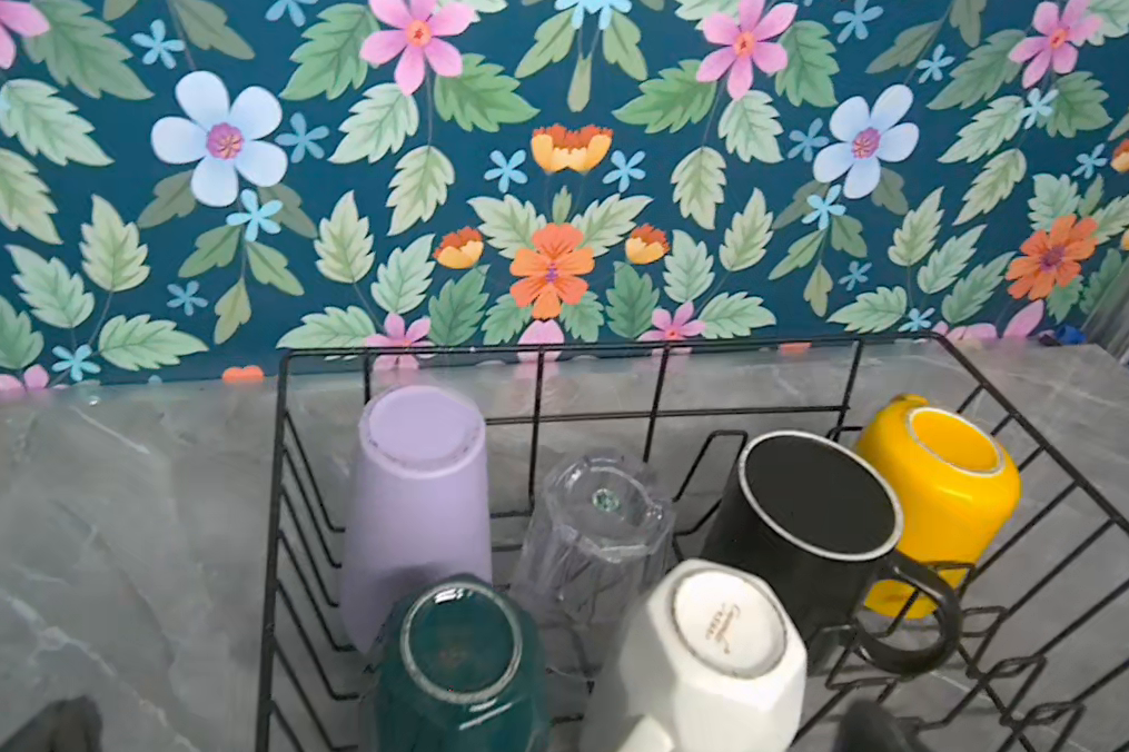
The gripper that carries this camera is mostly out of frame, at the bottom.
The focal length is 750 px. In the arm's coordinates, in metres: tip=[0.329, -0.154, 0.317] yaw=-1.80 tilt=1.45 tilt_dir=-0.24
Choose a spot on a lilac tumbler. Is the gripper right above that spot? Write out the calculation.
Lilac tumbler: at (416, 522)
Spot straight below the gripper: below the picture
Gap right in the picture ≈ -0.003 m
Gap up in the picture ≈ 0.186 m
Picture right, in the arm's axes = (cos(yaw), sin(yaw)) = (cos(-1.80), sin(-1.80)) = (-0.227, -0.974)
Picture up, in the arm's axes = (-sin(yaw), cos(yaw)) = (0.974, -0.227)
Move = gap right × picture right + gap up × picture up = -0.003 × (-0.227, -0.974) + 0.186 × (0.974, -0.227) = (0.182, -0.039) m
Goal = tip + move = (0.329, -0.154) + (0.182, -0.039) = (0.511, -0.193) m
Length of the move = √(0.182² + (-0.039)²) = 0.186 m
Lined up (within 0.02 m)? 0.186 ≥ 0.02, so no
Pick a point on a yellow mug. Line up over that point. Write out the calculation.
Yellow mug: at (950, 471)
Spot straight below the gripper: below the picture
Gap right in the picture ≈ 0.276 m
Gap up in the picture ≈ 0.233 m
Picture right, in the arm's axes = (cos(yaw), sin(yaw)) = (cos(-1.80), sin(-1.80)) = (-0.227, -0.974)
Picture up, in the arm's axes = (-sin(yaw), cos(yaw)) = (0.974, -0.227)
Move = gap right × picture right + gap up × picture up = 0.276 × (-0.227, -0.974) + 0.233 × (0.974, -0.227) = (0.164, -0.322) m
Goal = tip + move = (0.329, -0.154) + (0.164, -0.322) = (0.493, -0.476) m
Length of the move = √(0.164² + (-0.322)²) = 0.361 m
Lined up before the move (within 0.02 m)? 0.361 ≥ 0.02, so no
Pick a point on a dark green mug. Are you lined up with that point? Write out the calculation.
Dark green mug: at (461, 721)
Spot straight below the gripper: below the picture
Gap right in the picture ≈ 0.016 m
Gap up in the picture ≈ 0.097 m
Picture right, in the arm's axes = (cos(yaw), sin(yaw)) = (cos(-1.80), sin(-1.80)) = (-0.227, -0.974)
Picture up, in the arm's axes = (-sin(yaw), cos(yaw)) = (0.974, -0.227)
Move = gap right × picture right + gap up × picture up = 0.016 × (-0.227, -0.974) + 0.097 × (0.974, -0.227) = (0.091, -0.038) m
Goal = tip + move = (0.329, -0.154) + (0.091, -0.038) = (0.420, -0.192) m
Length of the move = √(0.091² + (-0.038)²) = 0.099 m
Lined up (within 0.02 m)? 0.099 ≥ 0.02, so no
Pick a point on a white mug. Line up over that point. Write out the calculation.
White mug: at (691, 716)
Spot straight below the gripper: below the picture
Gap right in the picture ≈ 0.107 m
Gap up in the picture ≈ 0.109 m
Picture right, in the arm's axes = (cos(yaw), sin(yaw)) = (cos(-1.80), sin(-1.80)) = (-0.227, -0.974)
Picture up, in the arm's axes = (-sin(yaw), cos(yaw)) = (0.974, -0.227)
Move = gap right × picture right + gap up × picture up = 0.107 × (-0.227, -0.974) + 0.109 × (0.974, -0.227) = (0.082, -0.129) m
Goal = tip + move = (0.329, -0.154) + (0.082, -0.129) = (0.411, -0.283) m
Length of the move = √(0.082² + (-0.129)²) = 0.153 m
Lined up before the move (within 0.02 m)? 0.153 ≥ 0.02, so no
